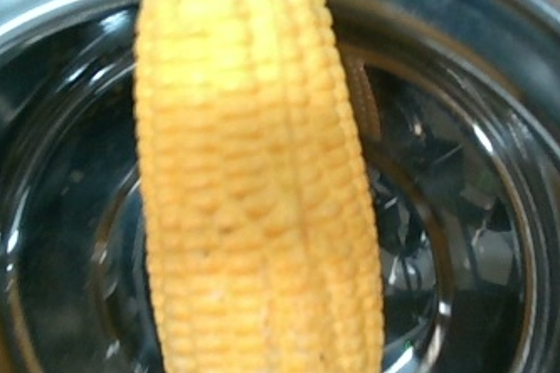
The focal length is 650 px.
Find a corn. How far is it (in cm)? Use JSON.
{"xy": [254, 187], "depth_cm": 11.7}
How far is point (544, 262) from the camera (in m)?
0.182
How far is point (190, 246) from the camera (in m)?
0.117
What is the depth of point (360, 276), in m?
0.125
